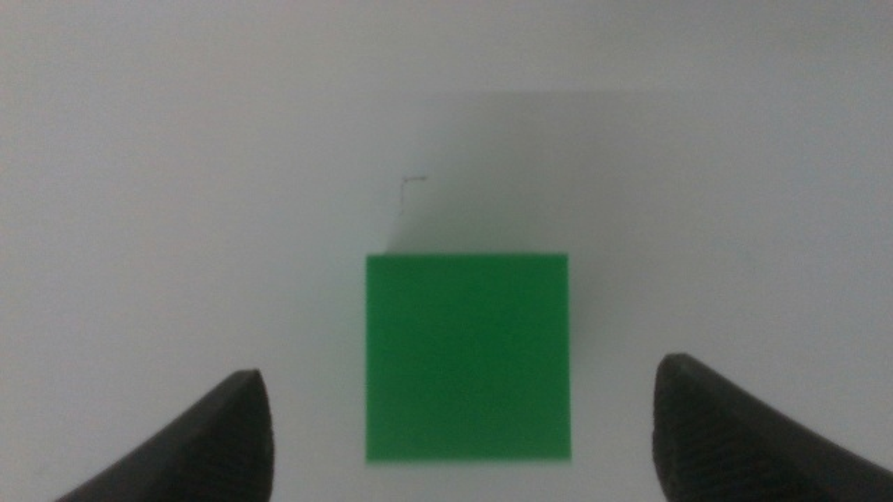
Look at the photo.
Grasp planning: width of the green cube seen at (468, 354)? About 0.050 m across.
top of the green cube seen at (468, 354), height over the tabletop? It reaches 0.051 m.
